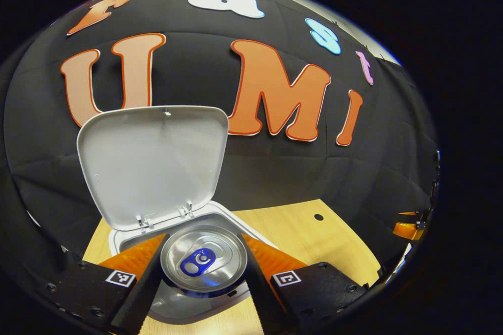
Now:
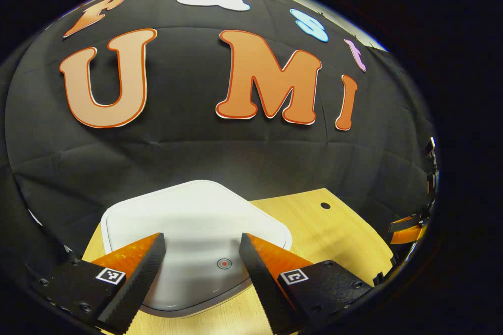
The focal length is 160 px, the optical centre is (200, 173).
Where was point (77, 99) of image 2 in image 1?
[79, 104]
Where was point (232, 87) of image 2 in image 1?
[239, 103]
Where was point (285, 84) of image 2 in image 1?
[292, 101]
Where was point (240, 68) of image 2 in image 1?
[249, 82]
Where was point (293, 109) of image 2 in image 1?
[296, 126]
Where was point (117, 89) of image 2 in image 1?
[121, 97]
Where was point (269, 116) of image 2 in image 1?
[273, 133]
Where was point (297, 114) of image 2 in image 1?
[300, 131]
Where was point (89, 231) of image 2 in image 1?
[88, 233]
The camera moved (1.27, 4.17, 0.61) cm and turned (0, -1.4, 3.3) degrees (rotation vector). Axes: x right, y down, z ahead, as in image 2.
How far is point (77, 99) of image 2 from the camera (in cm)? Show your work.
Same point in image 1: (79, 104)
Lens distortion: too large to triangulate
Estimated depth ≈ 30.0 cm
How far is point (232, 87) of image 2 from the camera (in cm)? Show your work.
Same point in image 1: (239, 103)
Lens distortion: too large to triangulate
Estimated depth ≈ 35.1 cm
